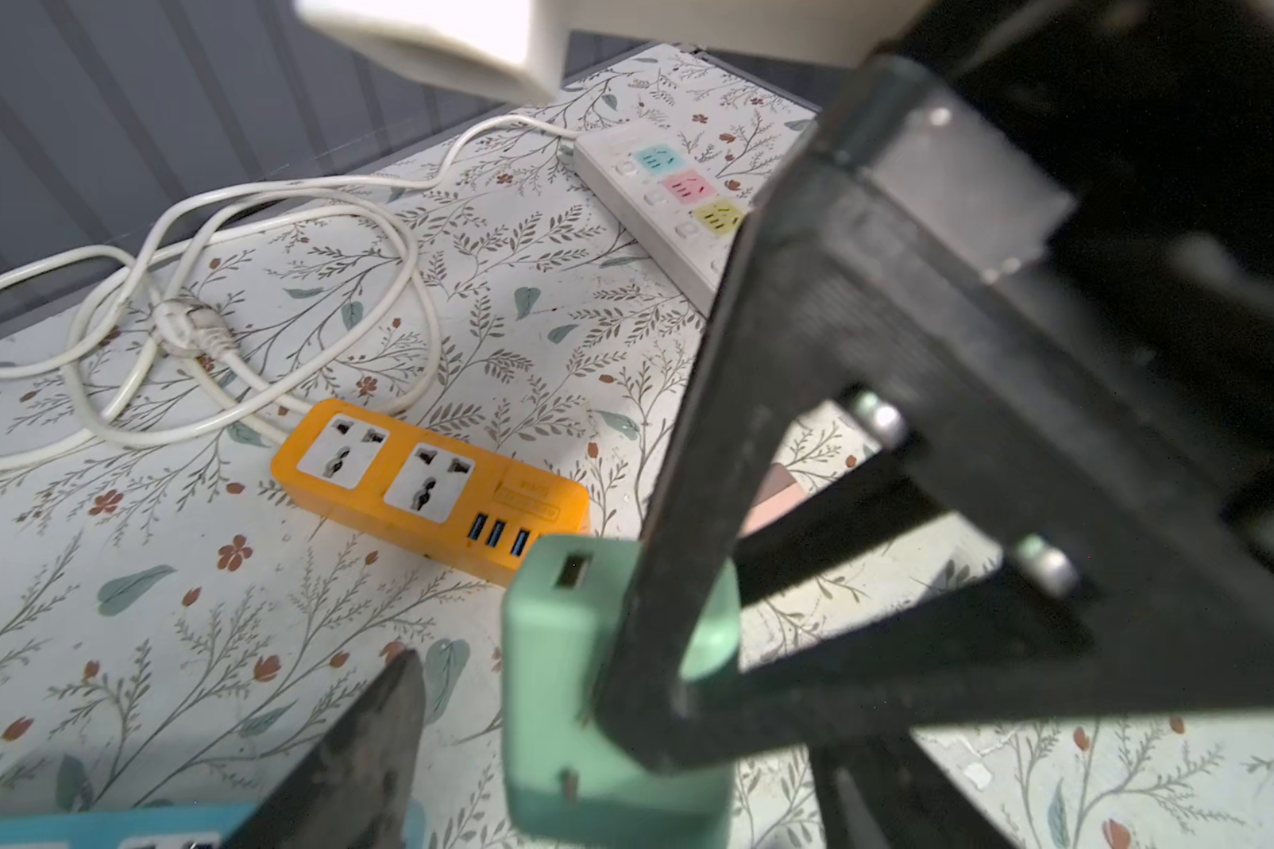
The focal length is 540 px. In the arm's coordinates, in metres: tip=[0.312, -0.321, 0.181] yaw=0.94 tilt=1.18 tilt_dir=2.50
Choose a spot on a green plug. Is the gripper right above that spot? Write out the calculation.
Green plug: pixel (582, 794)
Going straight down, the gripper lands at: (608, 682)
Gap right in the image ≈ -0.004 m
Gap up in the image ≈ -0.014 m
Image right, in the arm's axes = (cos(yaw), sin(yaw)) = (cos(0.94), sin(0.94)) = (0.590, 0.808)
Image up, in the arm's axes = (-sin(yaw), cos(yaw)) = (-0.808, 0.590)
Move = gap right × image right + gap up × image up = -0.004 × (0.590, 0.808) + (-0.014) × (-0.808, 0.590) = (0.009, -0.011) m
Goal = tip + move = (0.312, -0.321) + (0.009, -0.011) = (0.321, -0.332) m
Length of the move = √(0.009² + (-0.011)²) = 0.014 m
Lined up (within 0.02 m)? 0.014 < 0.02, so yes
